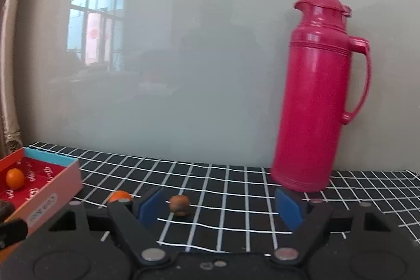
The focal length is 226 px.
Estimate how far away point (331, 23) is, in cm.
32.9
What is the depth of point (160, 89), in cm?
48.7
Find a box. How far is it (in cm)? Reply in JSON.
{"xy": [54, 194], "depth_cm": 26.0}
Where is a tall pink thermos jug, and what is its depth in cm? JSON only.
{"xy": [317, 94], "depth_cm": 36.5}
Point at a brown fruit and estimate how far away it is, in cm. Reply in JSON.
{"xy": [180, 205], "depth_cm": 31.7}
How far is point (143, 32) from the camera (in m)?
0.449
